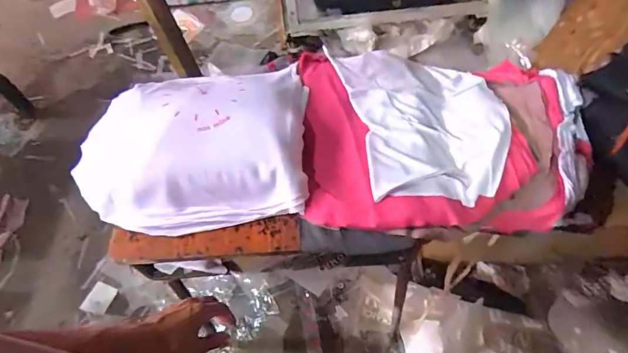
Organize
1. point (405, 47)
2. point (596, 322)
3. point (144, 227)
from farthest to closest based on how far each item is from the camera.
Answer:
1. point (405, 47)
2. point (596, 322)
3. point (144, 227)

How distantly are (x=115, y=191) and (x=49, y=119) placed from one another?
1.66 meters

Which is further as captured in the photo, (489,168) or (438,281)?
(438,281)

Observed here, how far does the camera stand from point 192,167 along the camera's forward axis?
78.9cm

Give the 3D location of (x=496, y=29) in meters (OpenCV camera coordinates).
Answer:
(0.919, -0.742, 2.107)

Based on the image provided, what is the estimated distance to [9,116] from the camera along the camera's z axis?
76.45 inches

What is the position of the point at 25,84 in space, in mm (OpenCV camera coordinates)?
(-1434, -459, 2083)

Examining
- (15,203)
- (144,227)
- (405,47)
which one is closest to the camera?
(144,227)

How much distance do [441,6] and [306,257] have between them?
172.4cm

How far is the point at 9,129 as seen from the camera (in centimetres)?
187.8

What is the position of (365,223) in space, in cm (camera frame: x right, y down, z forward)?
(9.2, 8.4, 75.3)

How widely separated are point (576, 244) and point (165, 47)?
6.769 ft

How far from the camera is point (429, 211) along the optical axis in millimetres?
735

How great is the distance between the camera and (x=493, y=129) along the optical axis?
0.83m

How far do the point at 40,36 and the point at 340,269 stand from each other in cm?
200.9

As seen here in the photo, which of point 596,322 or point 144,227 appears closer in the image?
point 144,227

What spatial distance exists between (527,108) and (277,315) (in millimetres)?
1023

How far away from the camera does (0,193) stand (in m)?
1.73

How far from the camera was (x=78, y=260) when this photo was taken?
1.65 meters

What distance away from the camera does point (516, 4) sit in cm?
204.1

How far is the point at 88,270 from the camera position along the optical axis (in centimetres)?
164.5

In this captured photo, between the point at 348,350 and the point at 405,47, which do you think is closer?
the point at 348,350

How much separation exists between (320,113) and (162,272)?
46.6cm
